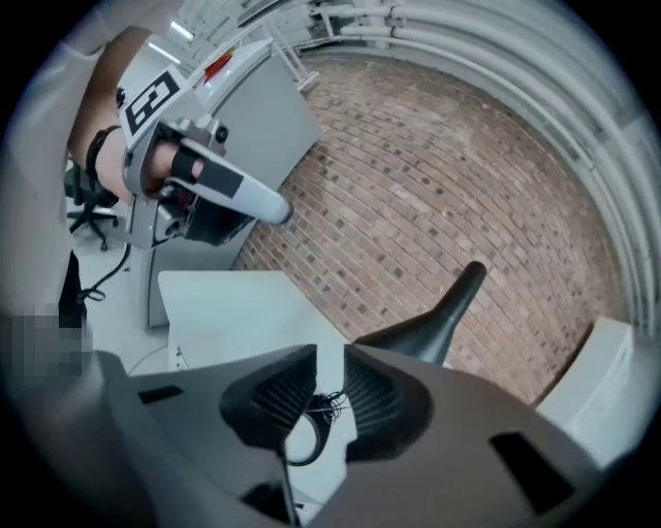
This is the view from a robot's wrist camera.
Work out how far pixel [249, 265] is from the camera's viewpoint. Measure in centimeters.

Depth: 95.8 centimeters.

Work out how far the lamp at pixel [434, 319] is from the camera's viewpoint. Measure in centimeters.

Depth: 19.3 centimeters.

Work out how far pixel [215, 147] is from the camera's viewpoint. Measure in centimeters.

Depth: 11.9 centimeters.

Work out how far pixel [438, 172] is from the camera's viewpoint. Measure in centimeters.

Depth: 58.2 centimeters.

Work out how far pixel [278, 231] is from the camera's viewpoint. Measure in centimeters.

Depth: 87.5 centimeters.

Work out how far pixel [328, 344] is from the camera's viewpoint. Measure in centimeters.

Depth: 60.9 centimeters.

